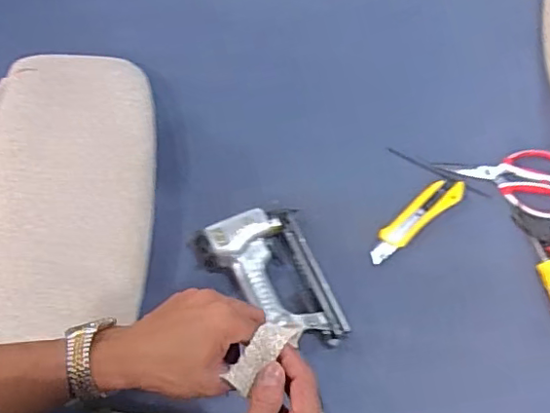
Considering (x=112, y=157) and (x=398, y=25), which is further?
(x=398, y=25)

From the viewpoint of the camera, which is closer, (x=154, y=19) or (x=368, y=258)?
(x=368, y=258)

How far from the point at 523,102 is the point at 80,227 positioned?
670mm

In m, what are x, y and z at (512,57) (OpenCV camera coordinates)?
(0.372, -0.232, 0.877)

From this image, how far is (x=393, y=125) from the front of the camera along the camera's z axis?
0.884m

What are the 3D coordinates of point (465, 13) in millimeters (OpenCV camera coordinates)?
(311, -315, 913)

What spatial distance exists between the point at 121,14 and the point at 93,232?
45.4 cm

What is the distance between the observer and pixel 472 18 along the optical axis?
0.910 metres

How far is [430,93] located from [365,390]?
486mm

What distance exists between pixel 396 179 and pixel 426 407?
0.311 m

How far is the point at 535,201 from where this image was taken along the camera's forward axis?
78.8 centimetres

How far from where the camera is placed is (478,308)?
723 mm

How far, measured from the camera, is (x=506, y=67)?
0.878 metres

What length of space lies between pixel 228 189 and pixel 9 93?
1.106ft

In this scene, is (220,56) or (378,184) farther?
(220,56)

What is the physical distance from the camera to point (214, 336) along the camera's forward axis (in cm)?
41.0

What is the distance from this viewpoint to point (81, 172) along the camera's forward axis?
2.288 feet

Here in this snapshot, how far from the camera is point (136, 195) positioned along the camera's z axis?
70.2cm

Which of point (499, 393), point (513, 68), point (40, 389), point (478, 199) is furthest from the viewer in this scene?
point (513, 68)

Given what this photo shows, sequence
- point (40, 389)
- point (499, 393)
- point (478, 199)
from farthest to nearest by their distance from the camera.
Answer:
point (478, 199) → point (499, 393) → point (40, 389)

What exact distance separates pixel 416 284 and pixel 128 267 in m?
0.365

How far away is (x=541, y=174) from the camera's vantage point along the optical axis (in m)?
0.803

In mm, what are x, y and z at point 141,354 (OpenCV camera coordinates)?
(-98, 109, 411)
